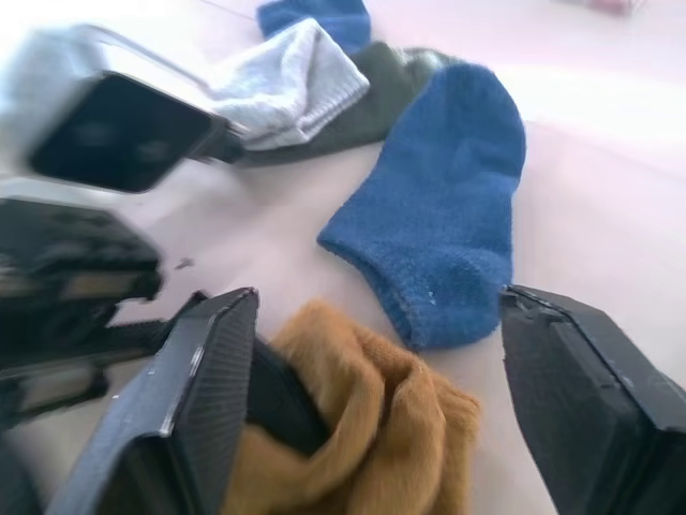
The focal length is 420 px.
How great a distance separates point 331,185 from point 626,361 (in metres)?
0.191

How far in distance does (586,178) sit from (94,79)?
241 mm

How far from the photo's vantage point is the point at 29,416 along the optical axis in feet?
0.408

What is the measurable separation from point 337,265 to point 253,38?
0.245 metres

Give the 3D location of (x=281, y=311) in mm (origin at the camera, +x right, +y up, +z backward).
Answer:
(-25, -25, -191)

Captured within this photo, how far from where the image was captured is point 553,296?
8.5 cm

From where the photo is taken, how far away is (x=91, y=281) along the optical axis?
0.125m

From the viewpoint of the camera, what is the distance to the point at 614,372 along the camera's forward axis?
0.207 feet

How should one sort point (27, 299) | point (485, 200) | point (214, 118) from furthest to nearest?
point (485, 200), point (214, 118), point (27, 299)

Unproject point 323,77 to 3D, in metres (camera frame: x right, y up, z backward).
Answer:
(-0.008, 0.104, -0.245)

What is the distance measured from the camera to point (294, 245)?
21.5 cm

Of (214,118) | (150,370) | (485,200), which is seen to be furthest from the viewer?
(485,200)

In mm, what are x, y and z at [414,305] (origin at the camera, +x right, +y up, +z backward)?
(33, -21, -179)

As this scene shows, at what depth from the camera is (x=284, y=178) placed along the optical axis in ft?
0.802

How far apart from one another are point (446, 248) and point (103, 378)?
146 millimetres

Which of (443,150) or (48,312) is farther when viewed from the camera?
(443,150)

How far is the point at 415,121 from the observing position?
24.1 cm

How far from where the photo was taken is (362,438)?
11.8cm

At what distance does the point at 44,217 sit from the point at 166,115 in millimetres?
51

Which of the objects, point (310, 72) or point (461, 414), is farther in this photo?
point (310, 72)

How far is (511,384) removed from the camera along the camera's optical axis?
0.302ft

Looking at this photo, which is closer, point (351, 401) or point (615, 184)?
point (351, 401)
